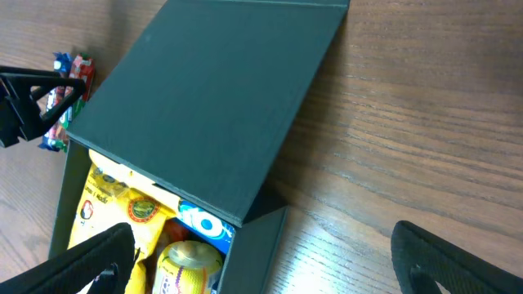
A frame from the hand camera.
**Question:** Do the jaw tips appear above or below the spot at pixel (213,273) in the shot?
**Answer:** Above

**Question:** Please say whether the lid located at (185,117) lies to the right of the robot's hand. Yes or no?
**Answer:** No

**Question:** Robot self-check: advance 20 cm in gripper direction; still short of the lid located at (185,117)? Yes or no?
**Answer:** No

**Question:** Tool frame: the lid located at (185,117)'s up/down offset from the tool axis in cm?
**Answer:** Up 0.6 cm

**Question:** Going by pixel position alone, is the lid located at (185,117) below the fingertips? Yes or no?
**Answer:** No

